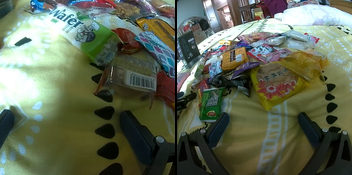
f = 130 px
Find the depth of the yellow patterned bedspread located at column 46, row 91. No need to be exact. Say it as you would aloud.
four inches
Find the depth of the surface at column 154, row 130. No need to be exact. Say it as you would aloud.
four inches
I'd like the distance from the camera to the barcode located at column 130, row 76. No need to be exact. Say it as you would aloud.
four inches
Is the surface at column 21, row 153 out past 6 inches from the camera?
no
